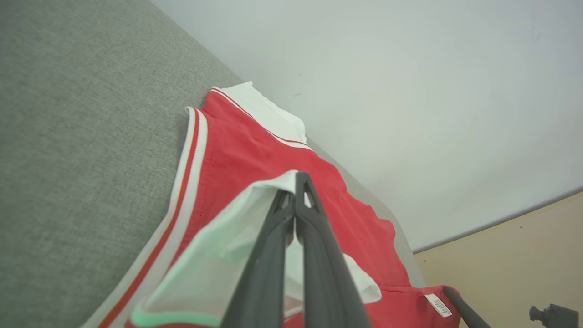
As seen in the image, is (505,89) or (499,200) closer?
(505,89)

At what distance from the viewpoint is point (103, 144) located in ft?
0.396

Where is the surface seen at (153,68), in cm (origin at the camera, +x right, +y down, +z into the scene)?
(-11.9, -9.0, 18.4)

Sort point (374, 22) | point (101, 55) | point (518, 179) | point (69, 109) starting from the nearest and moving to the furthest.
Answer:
point (69, 109) < point (101, 55) < point (374, 22) < point (518, 179)

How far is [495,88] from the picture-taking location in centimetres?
52.3

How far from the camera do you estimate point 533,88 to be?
52.3 cm

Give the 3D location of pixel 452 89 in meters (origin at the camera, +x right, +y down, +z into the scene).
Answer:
(0.392, -0.205, 0.524)

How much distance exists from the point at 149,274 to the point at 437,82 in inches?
25.04

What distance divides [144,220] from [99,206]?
2.2 centimetres

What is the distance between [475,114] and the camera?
578mm

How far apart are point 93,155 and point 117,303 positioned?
0.076 meters

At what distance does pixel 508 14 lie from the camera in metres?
0.408

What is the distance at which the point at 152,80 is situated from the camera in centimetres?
17.5

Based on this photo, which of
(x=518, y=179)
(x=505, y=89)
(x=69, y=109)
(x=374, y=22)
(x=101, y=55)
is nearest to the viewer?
(x=69, y=109)

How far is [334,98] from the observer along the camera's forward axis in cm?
51.6

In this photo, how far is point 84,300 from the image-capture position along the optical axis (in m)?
0.087

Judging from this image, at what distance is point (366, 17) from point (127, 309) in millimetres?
522

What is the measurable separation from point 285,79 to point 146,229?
1.418 ft

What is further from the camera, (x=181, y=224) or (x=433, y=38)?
(x=433, y=38)

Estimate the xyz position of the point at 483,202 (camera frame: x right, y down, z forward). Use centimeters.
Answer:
(79.5, 12.4, 88.5)

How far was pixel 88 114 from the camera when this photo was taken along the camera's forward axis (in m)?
0.122

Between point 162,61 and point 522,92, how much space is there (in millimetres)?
792

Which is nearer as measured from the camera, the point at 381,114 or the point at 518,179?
the point at 381,114
